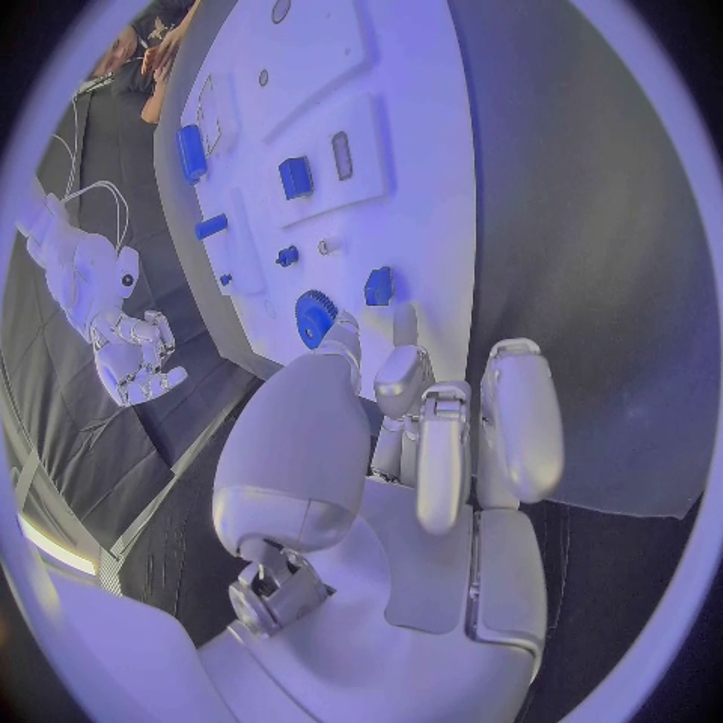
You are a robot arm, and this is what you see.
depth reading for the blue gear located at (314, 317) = 7.5 inches
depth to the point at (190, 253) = 14.7 inches
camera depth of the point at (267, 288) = 9.4 inches
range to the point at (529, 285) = 3.7 inches
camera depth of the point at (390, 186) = 4.2 inches
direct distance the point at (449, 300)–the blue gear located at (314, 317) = 4.9 inches
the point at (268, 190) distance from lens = 6.0 inches
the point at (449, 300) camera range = 4.9 inches
